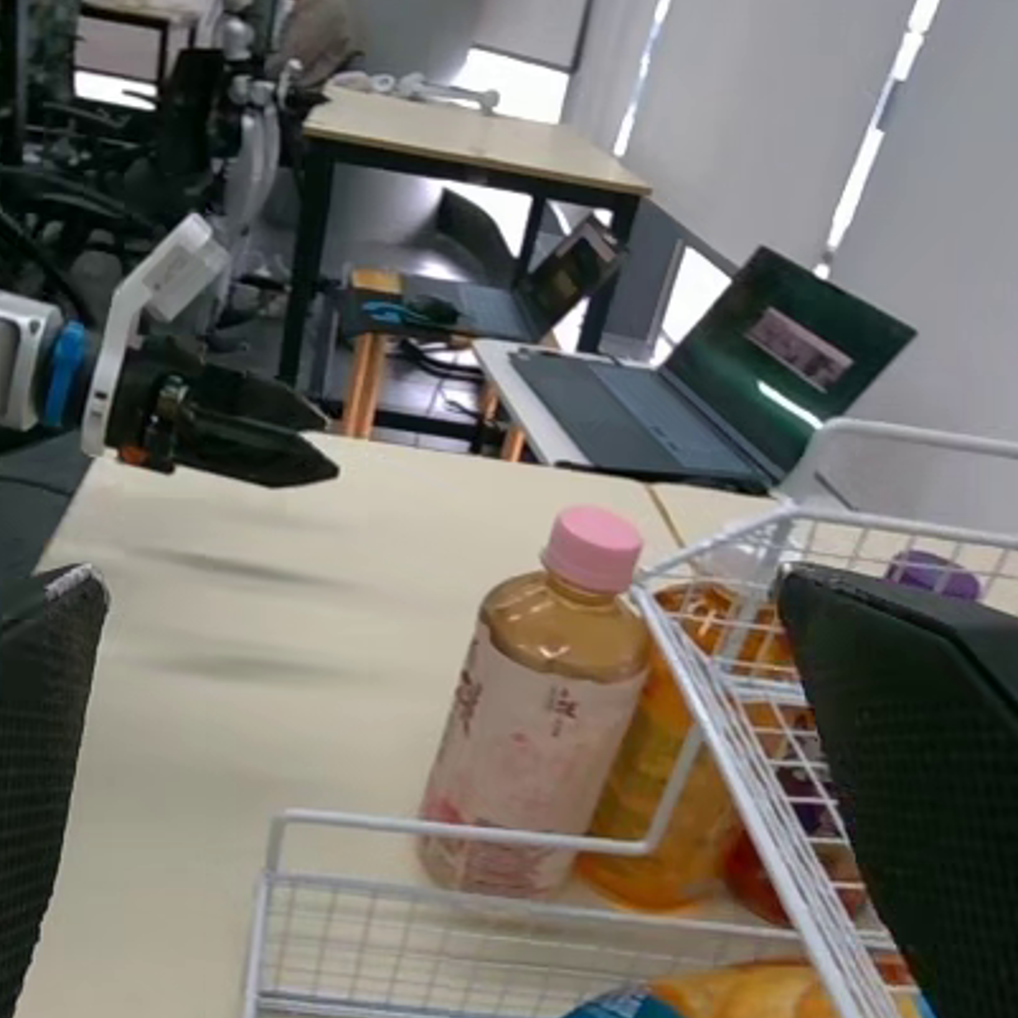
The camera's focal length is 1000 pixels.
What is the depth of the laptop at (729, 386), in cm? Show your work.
Real size ~ 39.2 cm
Edges: (583, 450), (890, 316)
Apparent size = sqrt((890 - 583)**2 + (450 - 316)**2) = 335 px
Distance = focal length * real size / apparent size = 1000 * 39.2 / 335 = 117.0 cm
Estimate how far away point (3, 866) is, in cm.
7.4
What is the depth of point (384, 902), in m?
0.38
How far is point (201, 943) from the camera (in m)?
0.35
